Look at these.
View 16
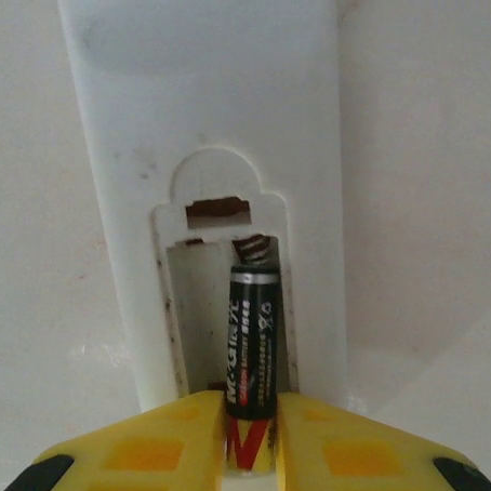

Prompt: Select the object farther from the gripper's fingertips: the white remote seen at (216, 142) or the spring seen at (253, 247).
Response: the white remote

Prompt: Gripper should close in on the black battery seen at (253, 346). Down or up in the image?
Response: up

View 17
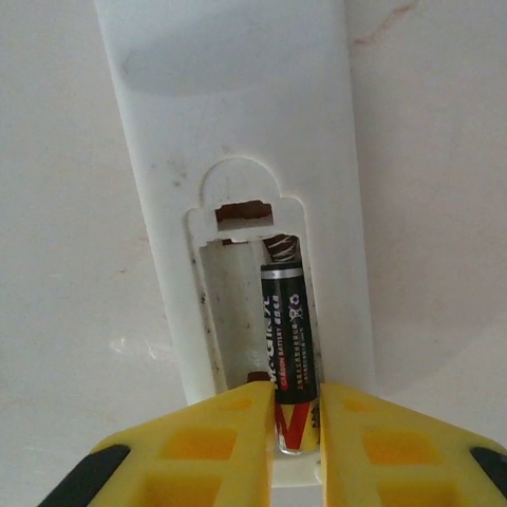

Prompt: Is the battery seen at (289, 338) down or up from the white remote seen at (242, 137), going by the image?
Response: down

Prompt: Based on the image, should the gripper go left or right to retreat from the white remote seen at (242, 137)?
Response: right

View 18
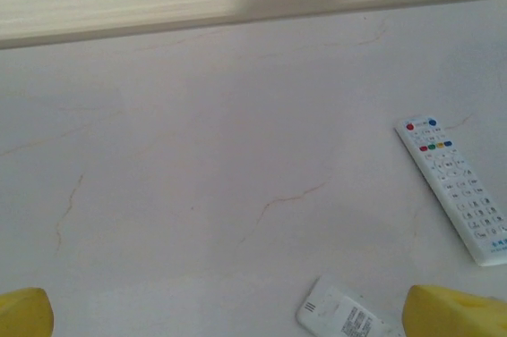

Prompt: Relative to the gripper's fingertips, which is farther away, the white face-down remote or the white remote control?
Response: the white remote control

